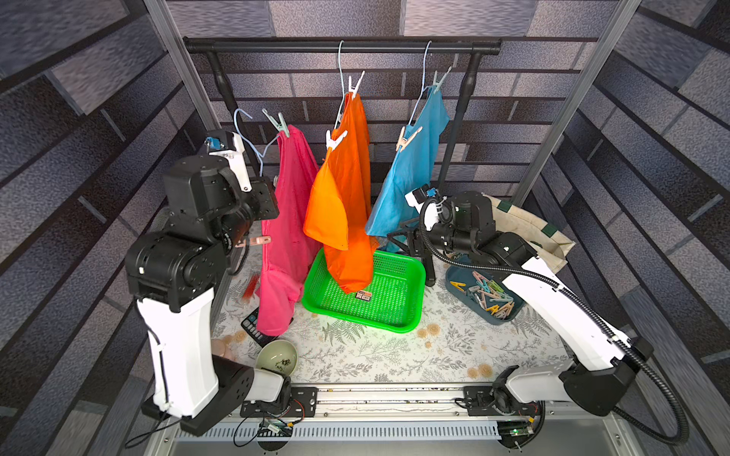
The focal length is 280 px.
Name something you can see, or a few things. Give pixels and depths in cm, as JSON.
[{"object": "beige clothespin", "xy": [403, 141], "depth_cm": 60.3}]
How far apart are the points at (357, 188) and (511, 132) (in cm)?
62.8
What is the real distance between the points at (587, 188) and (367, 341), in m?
0.829
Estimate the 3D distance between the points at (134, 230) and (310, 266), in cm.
46.9
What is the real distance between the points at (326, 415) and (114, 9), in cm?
107.7
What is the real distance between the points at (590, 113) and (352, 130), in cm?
73.8
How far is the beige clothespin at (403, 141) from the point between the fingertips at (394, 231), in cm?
20.8
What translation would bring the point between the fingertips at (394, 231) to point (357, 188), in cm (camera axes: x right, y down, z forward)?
-9.5, -12.7, 15.3
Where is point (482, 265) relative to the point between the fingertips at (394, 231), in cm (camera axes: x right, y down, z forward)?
14.3, 6.1, -17.5
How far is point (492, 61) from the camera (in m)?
0.834
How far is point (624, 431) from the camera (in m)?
0.724
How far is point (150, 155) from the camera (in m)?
0.700
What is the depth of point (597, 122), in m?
0.819
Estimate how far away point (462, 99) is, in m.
0.660
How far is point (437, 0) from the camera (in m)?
0.731
